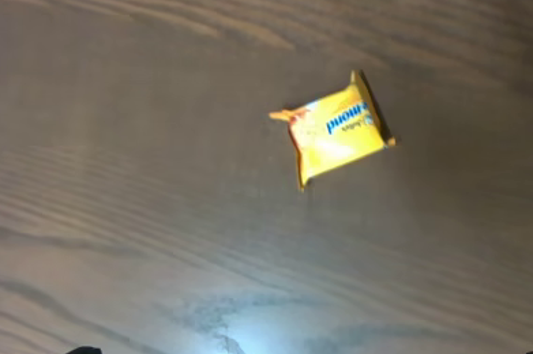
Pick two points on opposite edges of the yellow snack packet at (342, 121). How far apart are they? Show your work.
Real size ≈ 6.2 cm
Edges: (294, 145), (374, 107)
Size in the image = √((374 − 294)² + (145 − 107)²) = 89 px
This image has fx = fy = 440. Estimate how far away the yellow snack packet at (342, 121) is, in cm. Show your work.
Distance from the camera = focal length × real size ÷ size in the image = 440 × 6.2 ÷ 89 = 30.7 cm
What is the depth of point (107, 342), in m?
0.343
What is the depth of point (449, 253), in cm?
31.7
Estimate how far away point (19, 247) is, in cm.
35.7
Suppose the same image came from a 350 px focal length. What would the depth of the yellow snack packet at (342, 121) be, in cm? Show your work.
Distance from the camera = focal length × real size ÷ size in the image = 350 × 6.2 ÷ 89 = 24.4 cm
